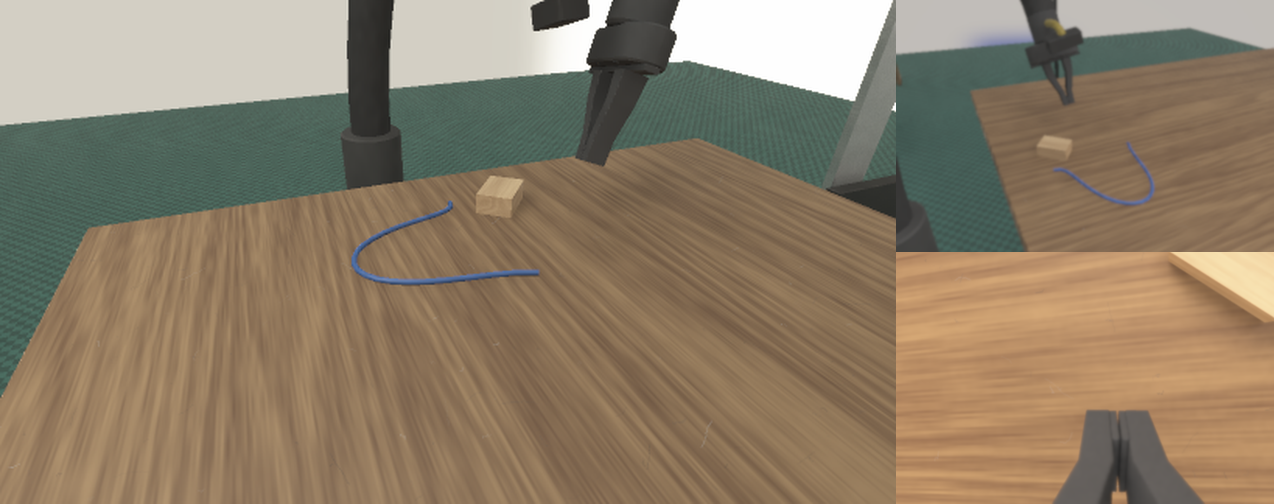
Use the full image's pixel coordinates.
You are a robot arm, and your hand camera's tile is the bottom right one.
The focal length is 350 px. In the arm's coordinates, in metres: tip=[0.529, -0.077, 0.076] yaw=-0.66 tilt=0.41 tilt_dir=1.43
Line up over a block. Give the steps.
Block: at (1250, 267)
Where the gripper would land: (1131, 404)
Gap right in the image ≈ 0.052 m
Gap up in the image ≈ 0.067 m
Image right, in the arm's axes = (cos(yaw), sin(yaw)) = (cos(-0.66), sin(-0.66)) = (0.790, -0.613)
Image up, in the arm's axes = (-sin(yaw), cos(yaw)) = (0.613, 0.790)
Move = gap right × image right + gap up × image up = 0.052 × (0.790, -0.613) + 0.067 × (0.613, 0.790) = (0.082, 0.021) m
Target = tip + move = (0.529, -0.077) + (0.082, 0.021) = (0.611, -0.056) m
Length of the move = √(0.082² + 0.021²) = 0.085 m
Lined up to begin with (within 0.02 m)? 0.085 ≥ 0.02, so no
